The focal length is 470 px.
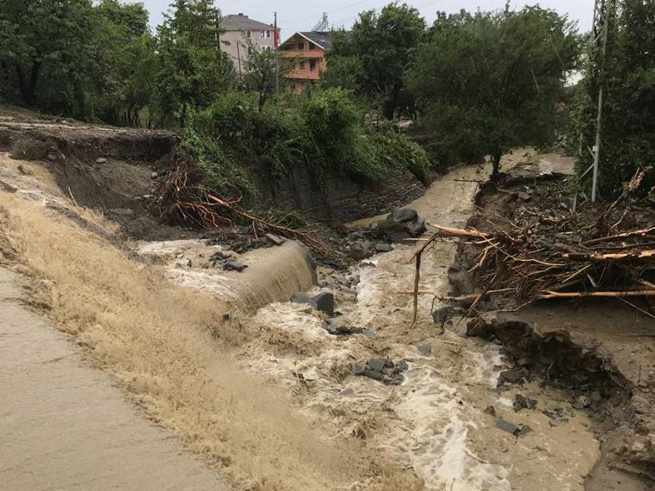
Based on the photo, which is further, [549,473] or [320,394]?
[320,394]

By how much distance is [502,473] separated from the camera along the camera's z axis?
6336 millimetres

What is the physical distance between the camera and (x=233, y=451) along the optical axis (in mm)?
4107

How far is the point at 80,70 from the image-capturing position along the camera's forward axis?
64.9ft

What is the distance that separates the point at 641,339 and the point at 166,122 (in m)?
18.5

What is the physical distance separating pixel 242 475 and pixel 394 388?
4.74 metres

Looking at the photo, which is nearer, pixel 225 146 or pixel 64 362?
pixel 64 362

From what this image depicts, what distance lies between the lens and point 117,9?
3159cm

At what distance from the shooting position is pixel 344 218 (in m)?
20.4

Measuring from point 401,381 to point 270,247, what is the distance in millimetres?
5485

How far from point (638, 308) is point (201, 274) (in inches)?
330

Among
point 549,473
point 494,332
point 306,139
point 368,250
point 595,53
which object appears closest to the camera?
point 549,473

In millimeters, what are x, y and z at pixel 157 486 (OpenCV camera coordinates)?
(-1289, 1823, 3563)

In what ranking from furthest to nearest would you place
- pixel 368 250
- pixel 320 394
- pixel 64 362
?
pixel 368 250 → pixel 320 394 → pixel 64 362

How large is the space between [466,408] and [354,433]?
207 cm

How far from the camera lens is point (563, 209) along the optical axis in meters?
13.7

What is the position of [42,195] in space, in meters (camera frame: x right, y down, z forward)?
(-5.99, -1.06, 9.69)

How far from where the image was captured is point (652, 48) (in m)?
10.8

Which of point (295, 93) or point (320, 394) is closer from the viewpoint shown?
point (320, 394)

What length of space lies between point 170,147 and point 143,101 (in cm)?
1674

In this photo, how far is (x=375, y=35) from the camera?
106ft

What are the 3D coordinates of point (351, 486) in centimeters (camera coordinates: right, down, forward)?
(26, 260, 511)

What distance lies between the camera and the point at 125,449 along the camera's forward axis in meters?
3.79
